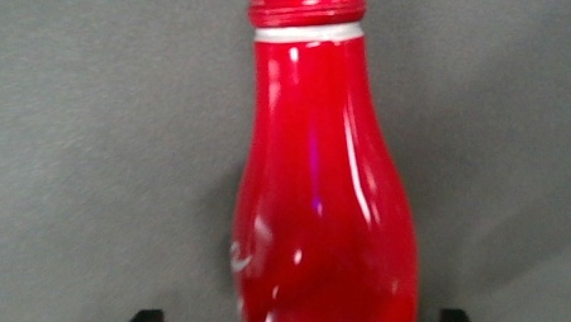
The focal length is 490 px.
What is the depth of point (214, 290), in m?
0.163
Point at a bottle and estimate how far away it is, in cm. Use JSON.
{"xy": [322, 228], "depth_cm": 12.6}
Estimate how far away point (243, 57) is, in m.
0.141
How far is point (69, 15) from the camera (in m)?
0.135
